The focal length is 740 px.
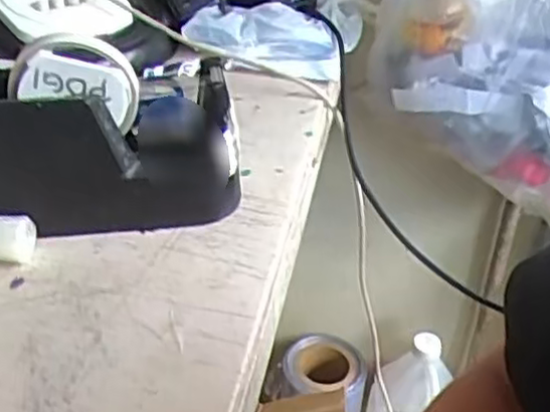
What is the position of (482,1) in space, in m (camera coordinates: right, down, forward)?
(0.201, -0.199, 0.729)

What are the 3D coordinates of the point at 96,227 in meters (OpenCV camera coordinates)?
(-0.125, 0.015, 0.516)

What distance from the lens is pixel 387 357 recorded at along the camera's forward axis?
1.214 m

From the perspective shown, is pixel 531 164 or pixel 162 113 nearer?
pixel 162 113

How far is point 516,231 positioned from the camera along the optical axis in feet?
3.290

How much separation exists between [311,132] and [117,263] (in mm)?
232

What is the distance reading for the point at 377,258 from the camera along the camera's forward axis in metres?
1.033

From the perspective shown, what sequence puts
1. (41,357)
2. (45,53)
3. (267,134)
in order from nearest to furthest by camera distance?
(41,357)
(45,53)
(267,134)

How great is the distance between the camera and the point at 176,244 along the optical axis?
20.10 inches

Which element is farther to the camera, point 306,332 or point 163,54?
point 306,332

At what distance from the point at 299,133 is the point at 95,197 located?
208 mm

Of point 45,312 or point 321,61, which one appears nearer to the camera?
point 45,312

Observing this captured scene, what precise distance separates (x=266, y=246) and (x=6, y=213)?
0.584 ft

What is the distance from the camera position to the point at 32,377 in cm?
40.9

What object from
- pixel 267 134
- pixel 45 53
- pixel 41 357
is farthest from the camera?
pixel 267 134

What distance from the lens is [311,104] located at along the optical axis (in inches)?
27.05

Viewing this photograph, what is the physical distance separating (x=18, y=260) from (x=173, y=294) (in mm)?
111

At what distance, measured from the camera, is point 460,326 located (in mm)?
1096

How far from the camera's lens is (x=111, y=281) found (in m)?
0.474

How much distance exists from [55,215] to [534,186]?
50.6cm

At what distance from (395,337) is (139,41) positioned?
642 mm

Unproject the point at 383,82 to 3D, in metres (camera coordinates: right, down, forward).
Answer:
(0.122, -0.139, 0.840)

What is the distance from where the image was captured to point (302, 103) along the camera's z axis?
686 mm
